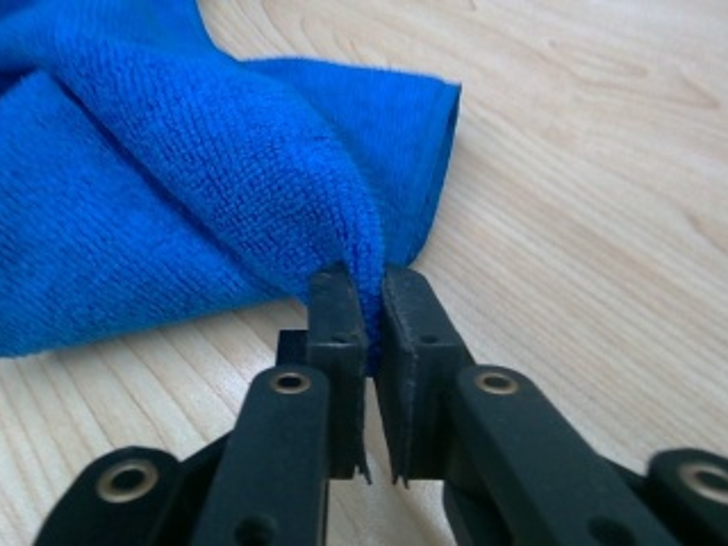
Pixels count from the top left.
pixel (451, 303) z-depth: 14 centimeters
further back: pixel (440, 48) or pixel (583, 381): pixel (440, 48)
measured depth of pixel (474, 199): 16 centimeters
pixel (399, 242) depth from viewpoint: 13 centimeters
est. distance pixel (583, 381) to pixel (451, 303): 4 centimeters
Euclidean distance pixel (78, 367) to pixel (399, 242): 9 centimeters
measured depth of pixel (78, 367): 13 centimeters
